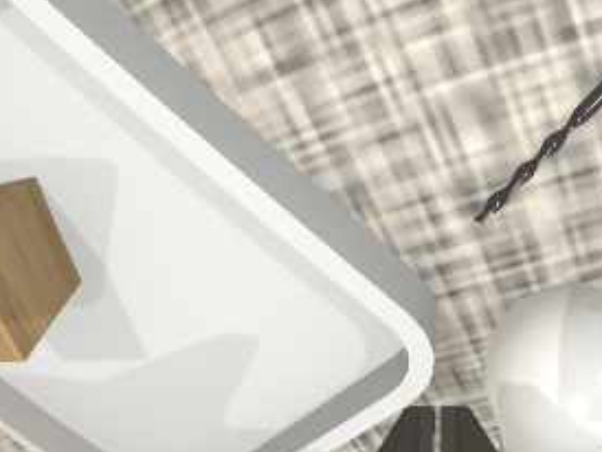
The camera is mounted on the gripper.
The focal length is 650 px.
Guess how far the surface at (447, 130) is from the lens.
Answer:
About 141 millimetres from the camera.
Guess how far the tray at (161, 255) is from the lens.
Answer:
About 174 millimetres from the camera.
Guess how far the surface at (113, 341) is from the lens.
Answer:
About 197 millimetres from the camera.
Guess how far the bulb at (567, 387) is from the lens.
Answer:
About 123 millimetres from the camera.
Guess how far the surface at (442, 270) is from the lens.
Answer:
About 161 millimetres from the camera.
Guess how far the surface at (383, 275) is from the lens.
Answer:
About 151 millimetres from the camera.
